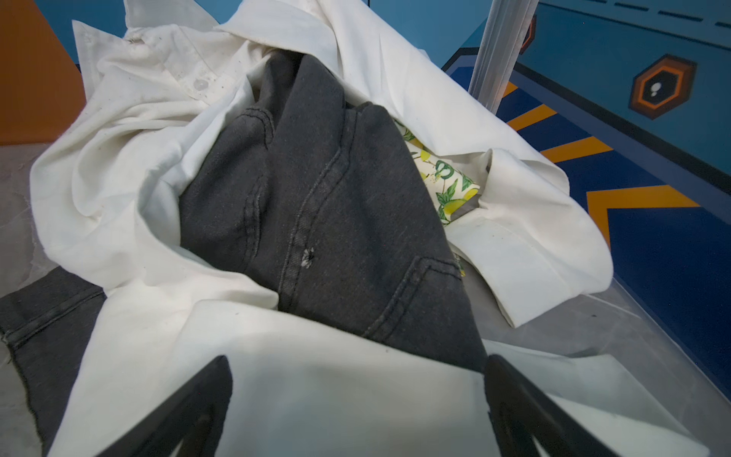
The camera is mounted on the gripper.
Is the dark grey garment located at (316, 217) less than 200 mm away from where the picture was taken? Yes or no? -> yes
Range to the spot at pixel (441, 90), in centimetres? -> Depth: 26.3 cm.
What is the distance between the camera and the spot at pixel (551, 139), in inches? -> Depth: 13.2 in.
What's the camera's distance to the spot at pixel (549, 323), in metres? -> The spot at pixel (549, 323) sits about 0.190 m away.
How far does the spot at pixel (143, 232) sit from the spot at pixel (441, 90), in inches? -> ~10.7 in
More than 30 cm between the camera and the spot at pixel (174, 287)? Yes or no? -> no
